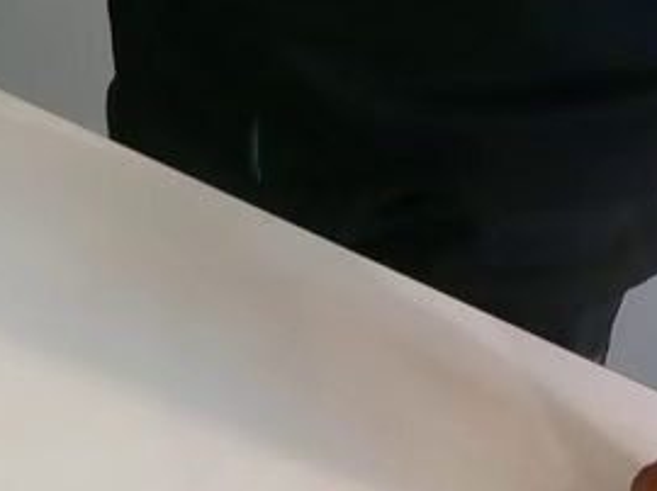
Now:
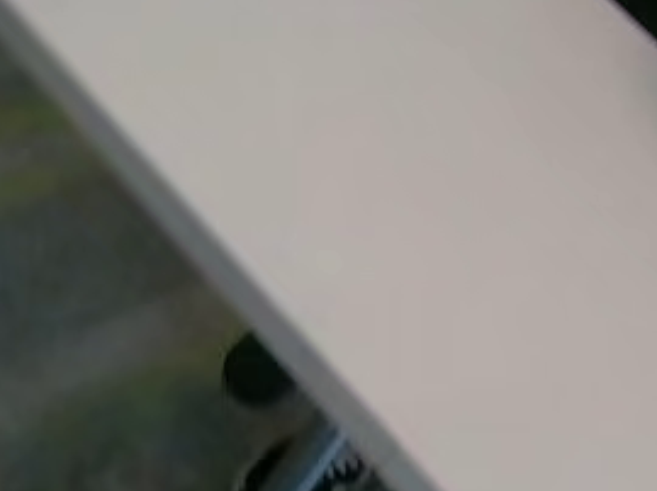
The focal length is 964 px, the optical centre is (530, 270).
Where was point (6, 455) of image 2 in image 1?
out of view
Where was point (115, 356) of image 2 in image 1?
out of view
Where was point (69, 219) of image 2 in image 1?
out of view
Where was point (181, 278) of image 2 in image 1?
out of view
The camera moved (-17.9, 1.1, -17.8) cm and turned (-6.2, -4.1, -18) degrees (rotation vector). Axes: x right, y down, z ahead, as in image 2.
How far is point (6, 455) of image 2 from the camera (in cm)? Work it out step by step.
Same point in image 1: out of view, so can't triangulate
Estimated depth ≈ 103.4 cm
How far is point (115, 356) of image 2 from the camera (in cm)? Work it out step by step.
Same point in image 1: out of view, so can't triangulate
Estimated depth ≈ 119.3 cm
